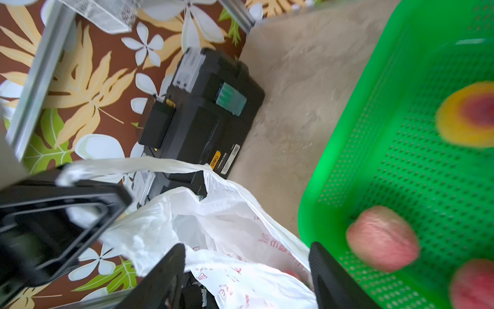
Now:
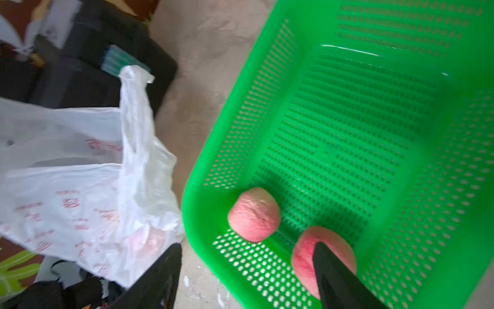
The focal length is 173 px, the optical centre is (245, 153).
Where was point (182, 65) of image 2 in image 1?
[268, 92]
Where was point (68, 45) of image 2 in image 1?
[194, 89]
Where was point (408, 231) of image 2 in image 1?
out of view
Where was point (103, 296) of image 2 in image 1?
[202, 305]
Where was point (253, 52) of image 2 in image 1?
[370, 64]
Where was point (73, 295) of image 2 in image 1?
[181, 298]
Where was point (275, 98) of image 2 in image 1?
[389, 108]
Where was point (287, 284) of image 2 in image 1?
out of view
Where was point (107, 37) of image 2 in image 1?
[221, 77]
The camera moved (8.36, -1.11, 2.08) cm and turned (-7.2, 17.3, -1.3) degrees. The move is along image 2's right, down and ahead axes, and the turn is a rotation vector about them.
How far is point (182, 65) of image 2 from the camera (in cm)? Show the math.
Match in image 1: (268, 92)
Lens distortion: small, but non-square pixels can throw off triangulation
Estimated depth ≈ 42.7 cm
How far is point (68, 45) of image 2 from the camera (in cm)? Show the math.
Match in image 1: (194, 89)
Lens distortion: small, but non-square pixels can throw off triangulation
Estimated depth ≈ 28.0 cm
